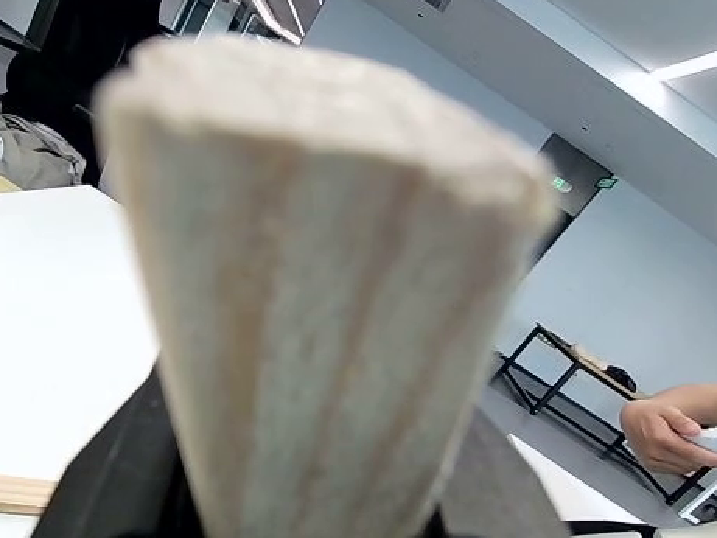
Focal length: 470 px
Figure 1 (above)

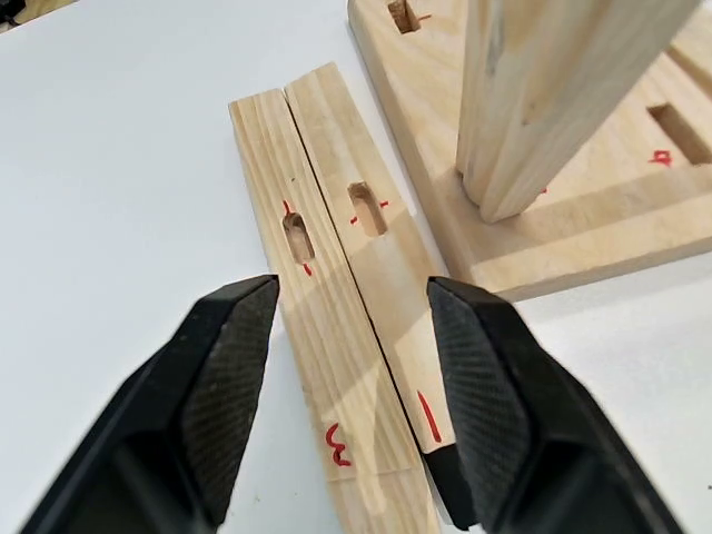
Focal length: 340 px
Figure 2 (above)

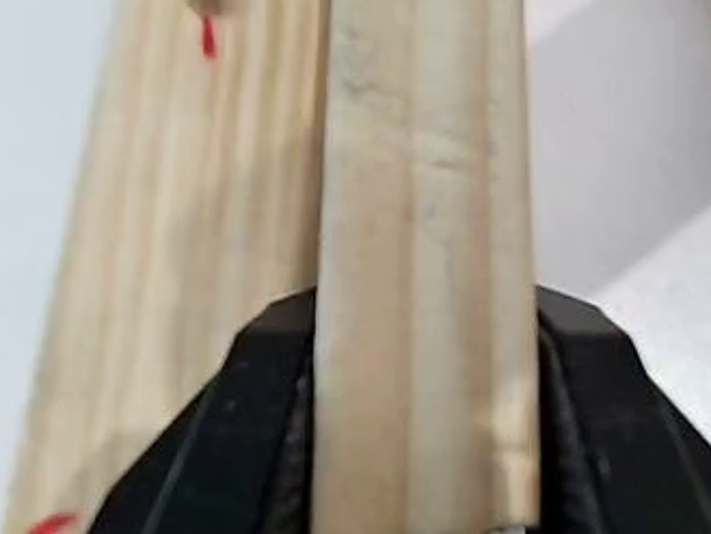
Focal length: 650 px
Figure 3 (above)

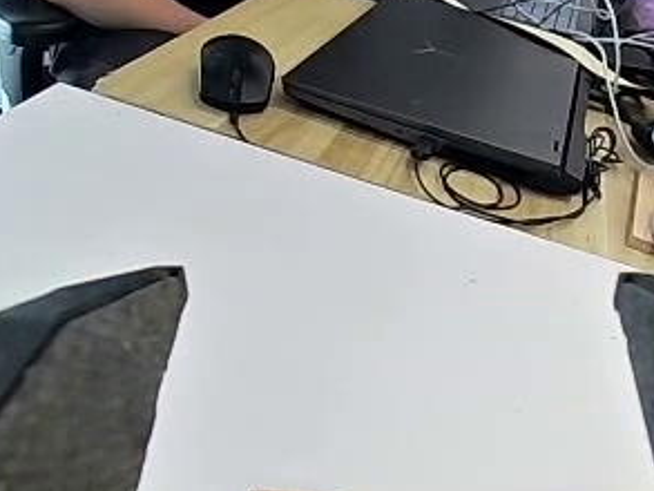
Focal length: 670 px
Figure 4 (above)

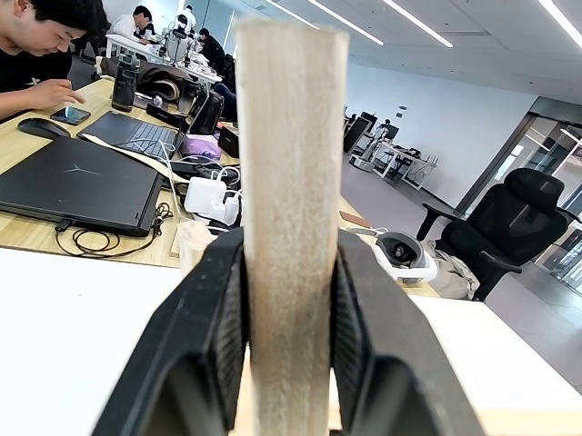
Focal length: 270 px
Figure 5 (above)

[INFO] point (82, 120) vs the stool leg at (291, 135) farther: point (82, 120)
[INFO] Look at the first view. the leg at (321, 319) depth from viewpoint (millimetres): 46
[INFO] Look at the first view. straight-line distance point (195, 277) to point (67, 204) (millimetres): 891
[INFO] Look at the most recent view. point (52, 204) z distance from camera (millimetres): 470
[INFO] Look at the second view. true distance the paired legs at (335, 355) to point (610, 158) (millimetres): 150
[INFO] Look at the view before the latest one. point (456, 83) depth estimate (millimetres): 610
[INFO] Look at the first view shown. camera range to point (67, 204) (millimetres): 781
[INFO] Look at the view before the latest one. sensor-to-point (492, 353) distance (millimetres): 357
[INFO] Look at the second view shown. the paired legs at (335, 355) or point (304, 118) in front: paired legs at (335, 355)
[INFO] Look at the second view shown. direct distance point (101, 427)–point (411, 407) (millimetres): 97
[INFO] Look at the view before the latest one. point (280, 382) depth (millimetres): 322
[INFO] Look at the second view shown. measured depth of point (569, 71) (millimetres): 79
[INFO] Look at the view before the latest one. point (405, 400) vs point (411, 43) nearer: point (405, 400)
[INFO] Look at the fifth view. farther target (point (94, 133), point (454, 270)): point (454, 270)
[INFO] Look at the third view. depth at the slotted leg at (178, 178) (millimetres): 112
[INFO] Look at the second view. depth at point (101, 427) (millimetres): 57
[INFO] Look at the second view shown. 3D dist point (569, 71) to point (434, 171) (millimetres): 85
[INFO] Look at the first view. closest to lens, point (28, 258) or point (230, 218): point (230, 218)
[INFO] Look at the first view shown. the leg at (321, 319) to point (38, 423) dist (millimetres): 444
